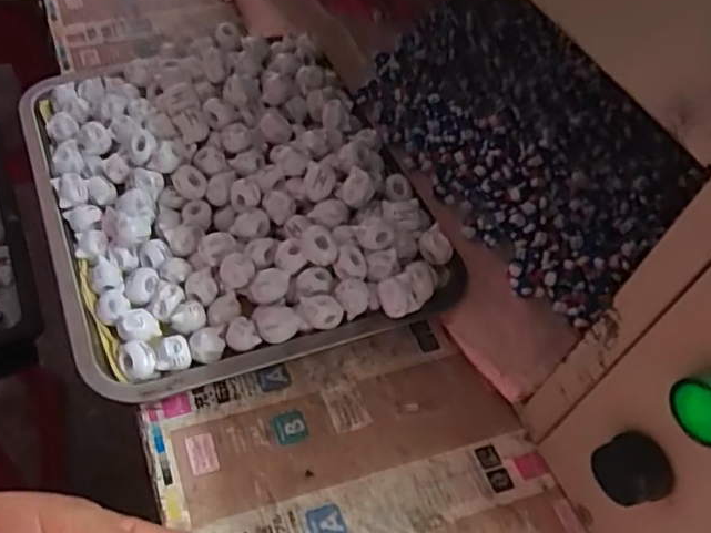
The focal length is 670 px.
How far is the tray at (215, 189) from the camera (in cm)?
49.0
